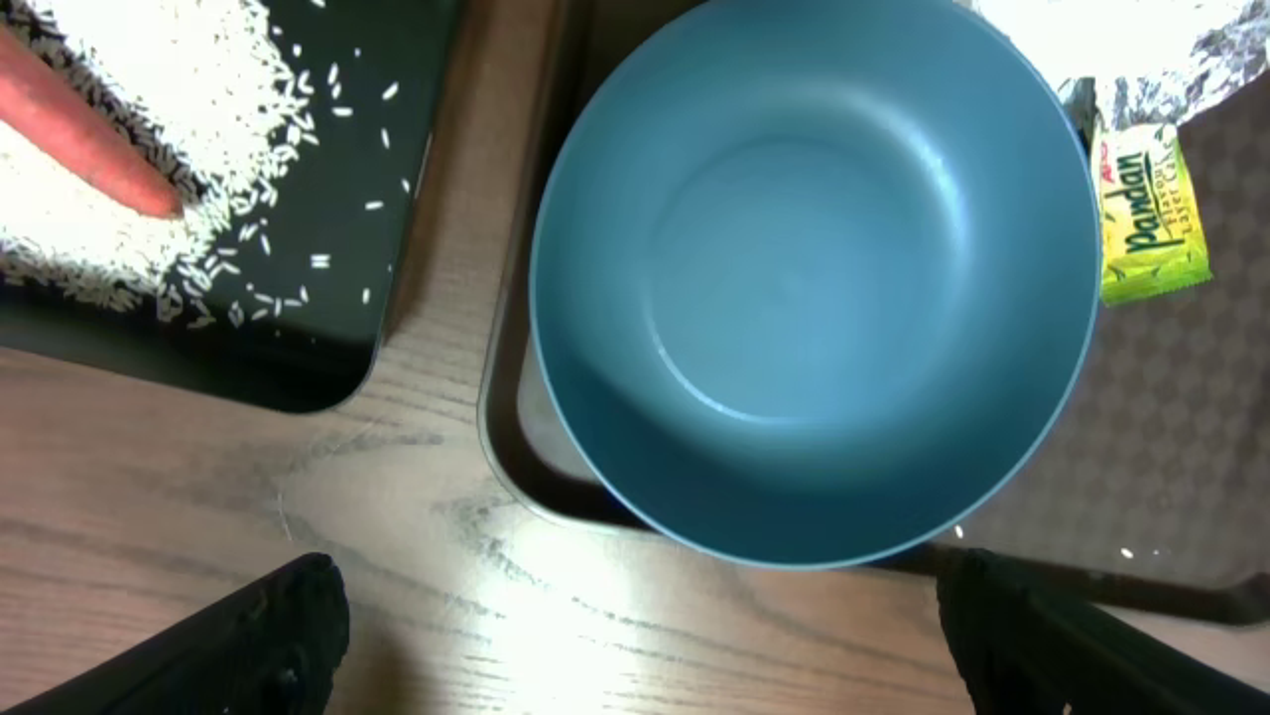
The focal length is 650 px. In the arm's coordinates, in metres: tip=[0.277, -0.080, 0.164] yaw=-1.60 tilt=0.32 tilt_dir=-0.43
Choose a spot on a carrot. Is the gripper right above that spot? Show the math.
Carrot: at (50, 116)
Where the gripper would land: (585, 389)
Error right in the image: about -0.175 m
Error up in the image: about 0.091 m
Image right, in the arm's axes = (cos(yaw), sin(yaw)) = (cos(-1.60), sin(-1.60)) = (-0.029, -1.000)
Image up, in the arm's axes = (-sin(yaw), cos(yaw)) = (1.000, -0.029)
Move = error right * image right + error up * image up = -0.175 * (-0.029, -1.000) + 0.091 * (1.000, -0.029) = (0.096, 0.172) m
Goal = tip + move = (0.277, -0.080) + (0.096, 0.172) = (0.373, 0.092) m
Distance to move = sqrt(0.096^2 + 0.172^2) = 0.197 m
Lined up (within 0.02 m)? 0.197 >= 0.02, so no
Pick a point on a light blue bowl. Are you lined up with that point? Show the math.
Light blue bowl: at (814, 288)
Where the gripper would land: (585, 389)
Error right in the image: about 0.097 m
Error up in the image: about 0.036 m
Image right, in the arm's axes = (cos(yaw), sin(yaw)) = (cos(-1.60), sin(-1.60)) = (-0.029, -1.000)
Image up, in the arm's axes = (-sin(yaw), cos(yaw)) = (1.000, -0.029)
Move = error right * image right + error up * image up = 0.097 * (-0.029, -1.000) + 0.036 * (1.000, -0.029) = (0.033, -0.098) m
Goal = tip + move = (0.277, -0.080) + (0.033, -0.098) = (0.310, -0.178) m
Distance to move = sqrt(0.033^2 + (-0.098)^2) = 0.103 m
Lined up (within 0.02 m)? 0.103 >= 0.02, so no
